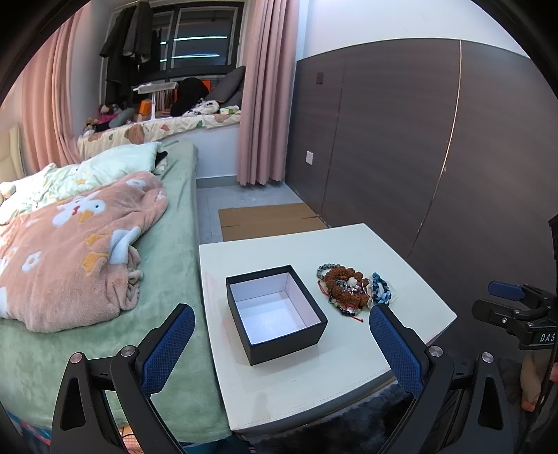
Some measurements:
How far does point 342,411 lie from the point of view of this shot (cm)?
50.9 cm.
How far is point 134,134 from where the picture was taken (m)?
1.262 m.
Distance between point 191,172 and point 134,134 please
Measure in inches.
39.0 in.
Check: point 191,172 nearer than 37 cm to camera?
Nope.
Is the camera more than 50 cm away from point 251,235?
Yep.
